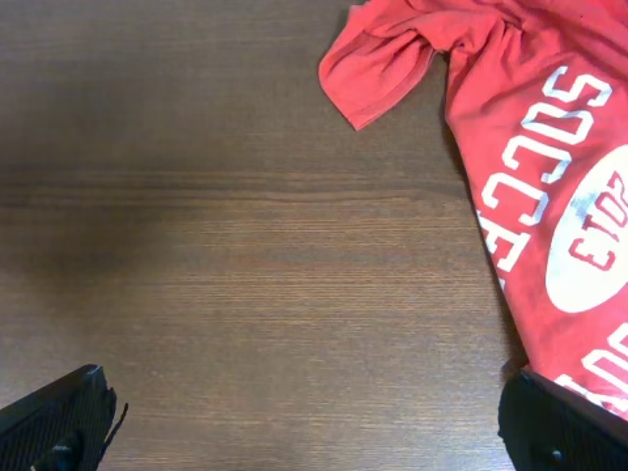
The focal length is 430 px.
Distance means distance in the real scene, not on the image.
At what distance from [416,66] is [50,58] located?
1.219 feet

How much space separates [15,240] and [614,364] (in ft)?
1.559

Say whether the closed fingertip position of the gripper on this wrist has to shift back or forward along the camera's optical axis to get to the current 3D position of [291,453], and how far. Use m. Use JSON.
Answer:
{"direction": "forward", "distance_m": 0.215}

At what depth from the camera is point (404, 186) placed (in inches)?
14.68

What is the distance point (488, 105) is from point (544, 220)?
116 mm

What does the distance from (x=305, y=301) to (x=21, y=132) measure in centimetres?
32.1

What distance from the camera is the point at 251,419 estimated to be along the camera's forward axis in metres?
0.317

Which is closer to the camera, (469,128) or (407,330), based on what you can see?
(407,330)

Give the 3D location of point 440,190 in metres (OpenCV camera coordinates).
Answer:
(0.109, -0.039, 0.371)

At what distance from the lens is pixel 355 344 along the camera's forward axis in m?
0.332

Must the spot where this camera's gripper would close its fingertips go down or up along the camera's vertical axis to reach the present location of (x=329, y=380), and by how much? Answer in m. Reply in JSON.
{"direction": "down", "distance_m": 0.076}

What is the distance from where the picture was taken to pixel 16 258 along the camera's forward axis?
361mm

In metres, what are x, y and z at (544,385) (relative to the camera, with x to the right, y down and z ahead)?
(0.045, 0.029, 0.083)

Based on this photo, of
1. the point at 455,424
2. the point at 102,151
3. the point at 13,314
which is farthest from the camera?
the point at 102,151

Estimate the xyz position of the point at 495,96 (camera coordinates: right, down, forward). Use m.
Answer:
(0.163, -0.126, 0.384)

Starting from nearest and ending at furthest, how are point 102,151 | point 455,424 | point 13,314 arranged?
point 455,424
point 13,314
point 102,151

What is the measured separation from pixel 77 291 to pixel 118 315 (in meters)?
0.043

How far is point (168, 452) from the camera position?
311 millimetres

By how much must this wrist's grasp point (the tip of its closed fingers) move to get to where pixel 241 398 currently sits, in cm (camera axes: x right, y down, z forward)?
(-5.3, 9.0, 22.7)

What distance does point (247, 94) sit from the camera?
407 millimetres

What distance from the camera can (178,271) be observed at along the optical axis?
1.161 feet

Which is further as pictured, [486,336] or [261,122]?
[261,122]

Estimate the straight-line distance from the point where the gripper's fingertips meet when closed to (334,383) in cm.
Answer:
24.3

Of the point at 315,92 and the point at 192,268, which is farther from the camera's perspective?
the point at 315,92

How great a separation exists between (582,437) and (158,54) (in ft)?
1.521

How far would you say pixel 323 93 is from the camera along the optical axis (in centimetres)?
40.5

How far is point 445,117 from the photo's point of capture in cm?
38.7
